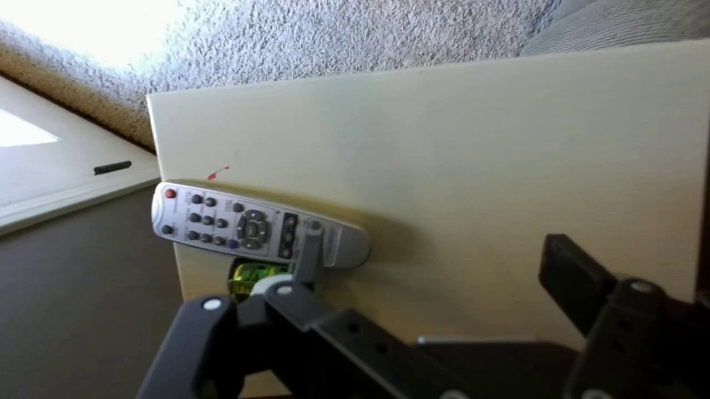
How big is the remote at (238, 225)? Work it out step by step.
Physical span ≈ 16.4 cm
Opposite edges: (153, 204), (366, 257)
Span in pixels = √((366 − 153)² + (257 − 204)²) = 219 px
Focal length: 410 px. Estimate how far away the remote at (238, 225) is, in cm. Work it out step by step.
Depth = focal length × physical span / span in pixels = 410 × 16.4 / 219 = 30.7 cm
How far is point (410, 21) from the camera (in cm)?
96.9
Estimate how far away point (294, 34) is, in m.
1.00
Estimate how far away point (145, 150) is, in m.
1.04
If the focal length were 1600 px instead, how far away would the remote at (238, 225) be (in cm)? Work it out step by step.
Depth = focal length × physical span / span in pixels = 1600 × 16.4 / 219 = 119.8 cm
